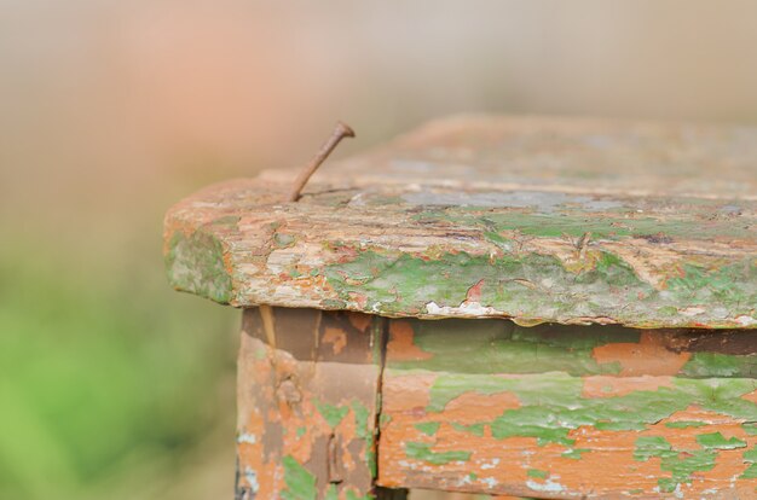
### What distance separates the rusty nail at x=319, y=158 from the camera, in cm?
39.9

